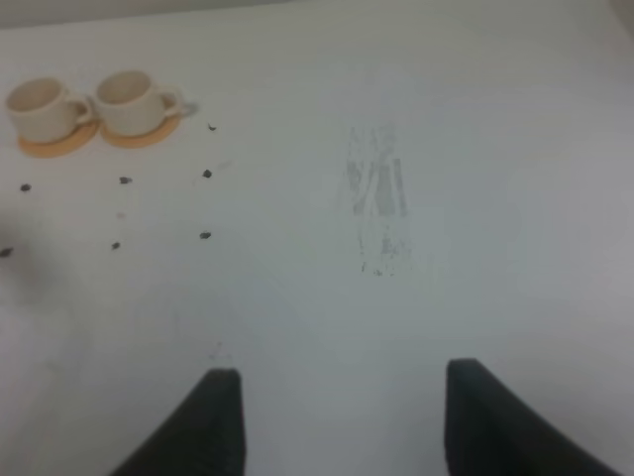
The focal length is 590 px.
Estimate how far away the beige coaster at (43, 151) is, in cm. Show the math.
Actual size ≈ 6.5 cm
Edge pixels: (22, 150), (93, 135)
Size in the image = √((93 - 22)² + (150 - 135)²) = 73 px
Distance from the camera = focal length · actual size / size in the image = 590 · 6.5 / 73 = 52.5 cm
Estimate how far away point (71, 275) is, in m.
0.46
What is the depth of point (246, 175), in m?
0.52
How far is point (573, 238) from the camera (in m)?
0.44
